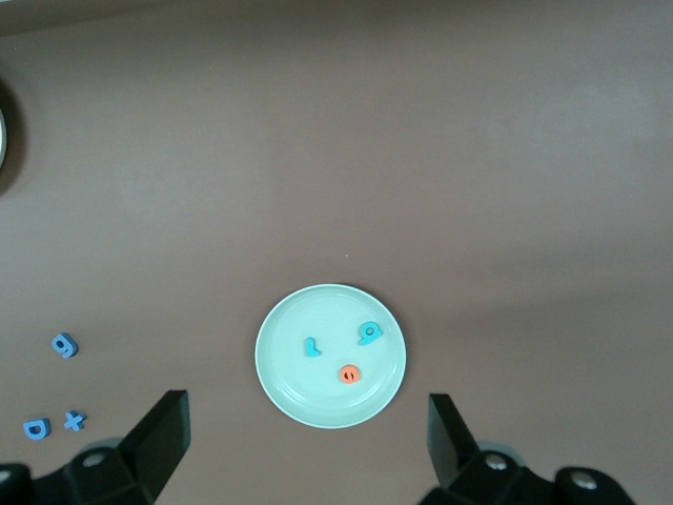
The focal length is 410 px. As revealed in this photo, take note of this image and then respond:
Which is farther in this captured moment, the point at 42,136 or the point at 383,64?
the point at 42,136

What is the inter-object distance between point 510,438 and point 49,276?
68.3 centimetres

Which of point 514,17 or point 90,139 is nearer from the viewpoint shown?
point 514,17

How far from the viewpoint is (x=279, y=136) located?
52.7 cm

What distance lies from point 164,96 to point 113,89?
7.0 centimetres

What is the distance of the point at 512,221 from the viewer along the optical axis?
524 millimetres

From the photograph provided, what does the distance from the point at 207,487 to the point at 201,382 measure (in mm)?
164

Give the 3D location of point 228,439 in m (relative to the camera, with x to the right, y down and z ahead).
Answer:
(-0.160, 0.268, 0.585)

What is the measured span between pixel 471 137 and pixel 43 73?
56.6 centimetres

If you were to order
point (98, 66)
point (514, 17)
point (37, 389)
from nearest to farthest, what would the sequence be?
point (514, 17) < point (98, 66) < point (37, 389)

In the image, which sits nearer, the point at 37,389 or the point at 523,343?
the point at 523,343

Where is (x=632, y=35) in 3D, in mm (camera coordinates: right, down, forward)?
(356, -265, 490)

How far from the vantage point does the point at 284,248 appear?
545 mm

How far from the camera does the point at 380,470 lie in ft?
1.897

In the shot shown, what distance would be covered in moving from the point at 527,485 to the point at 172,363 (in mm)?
560

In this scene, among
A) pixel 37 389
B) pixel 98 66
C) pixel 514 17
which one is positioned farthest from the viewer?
pixel 37 389

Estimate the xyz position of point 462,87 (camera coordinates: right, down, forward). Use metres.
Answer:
(0.154, -0.208, 0.507)

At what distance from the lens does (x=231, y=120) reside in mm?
527

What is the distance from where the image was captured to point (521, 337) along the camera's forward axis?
1.780ft

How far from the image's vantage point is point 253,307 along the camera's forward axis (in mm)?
558

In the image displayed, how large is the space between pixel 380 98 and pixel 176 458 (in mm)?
474

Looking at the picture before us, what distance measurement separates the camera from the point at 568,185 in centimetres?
51.5

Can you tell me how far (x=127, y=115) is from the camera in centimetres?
53.3

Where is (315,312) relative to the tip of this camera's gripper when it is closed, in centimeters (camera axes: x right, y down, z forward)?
(-2.0, 1.9, 38.4)

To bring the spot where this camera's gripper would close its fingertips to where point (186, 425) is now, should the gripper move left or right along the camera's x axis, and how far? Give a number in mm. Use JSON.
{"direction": "left", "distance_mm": 47}

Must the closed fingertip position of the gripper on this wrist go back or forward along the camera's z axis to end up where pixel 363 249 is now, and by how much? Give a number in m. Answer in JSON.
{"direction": "forward", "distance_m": 0.376}

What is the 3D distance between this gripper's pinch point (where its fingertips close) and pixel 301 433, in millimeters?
460
